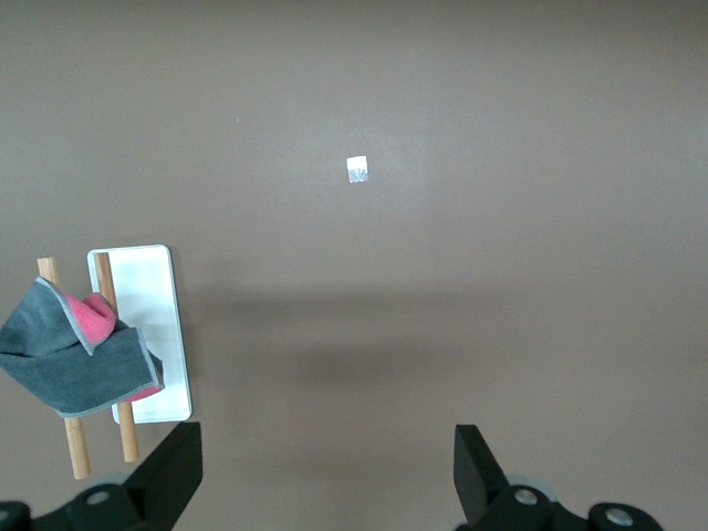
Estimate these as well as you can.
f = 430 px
Query: Along the viewing direction, how far away is the spot at pixel 617,37? In centimetres, please.
Result: 51.3
Query: The cloth at 77,360 nearer to the lens than the spot at pixel 269,103?
Result: yes
Query: At what distance from the camera does the small white tag at 356,169 appear? In centimetres, please.
Result: 54.1
Query: Give me the range from the camera to the spot at pixel 226,86. In centimetres, please.
Result: 53.0
Query: I want to know how far the small white tag at 356,169 is from the cloth at 77,360. In centimetres, please.
Result: 37.2
Query: The spot at pixel 347,155 is less than 100 cm from camera, true?
Result: yes
